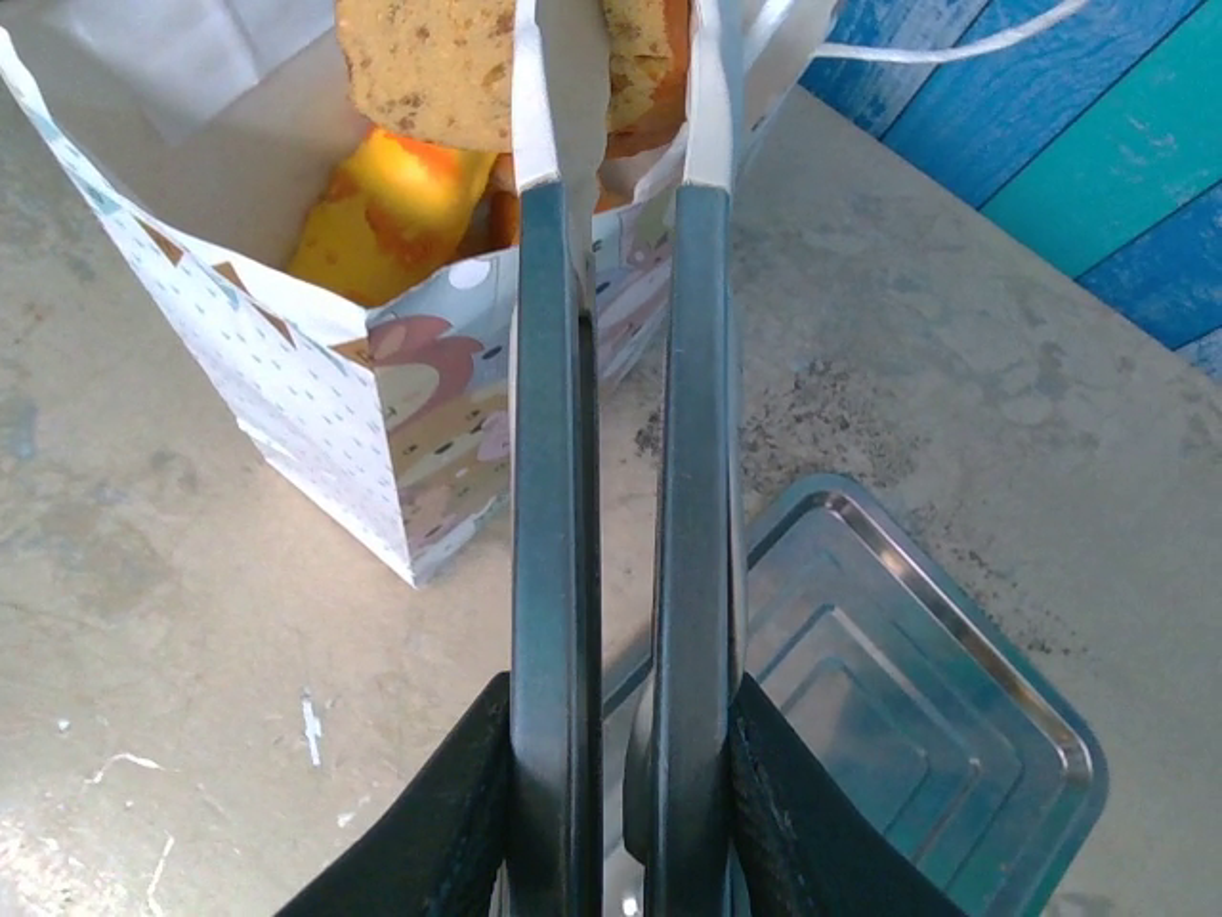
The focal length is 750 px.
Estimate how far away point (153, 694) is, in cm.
35.9
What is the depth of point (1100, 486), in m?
0.515
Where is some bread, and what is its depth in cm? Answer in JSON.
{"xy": [430, 62], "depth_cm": 18.0}
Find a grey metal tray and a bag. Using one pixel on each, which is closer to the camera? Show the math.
Grey metal tray: pixel (957, 749), depth ~ 43.4 cm
Bag: pixel (197, 119), depth ~ 21.3 cm
Comparison: 21.3 < 43.4
Closer: bag
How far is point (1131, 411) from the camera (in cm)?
54.2
